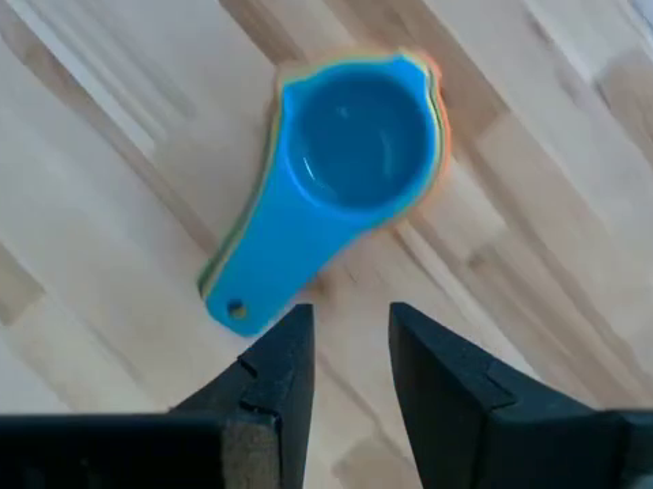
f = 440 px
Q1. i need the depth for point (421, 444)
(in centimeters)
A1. about 8.2 centimeters

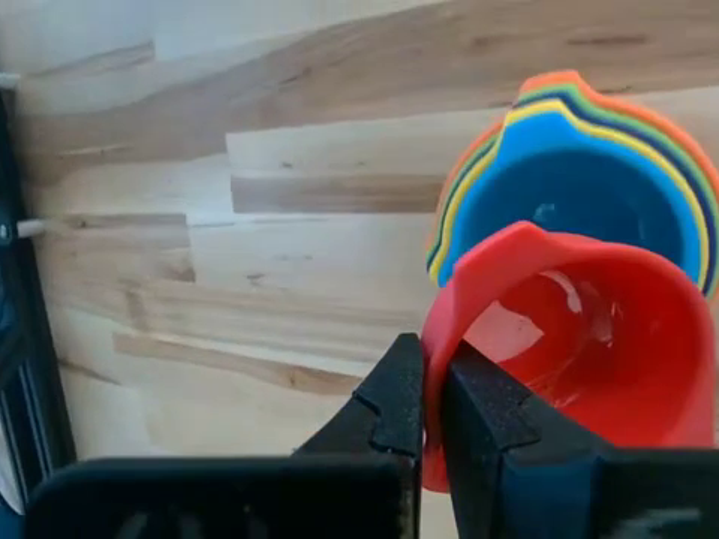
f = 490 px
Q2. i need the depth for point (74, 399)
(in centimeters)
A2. about 42.3 centimeters

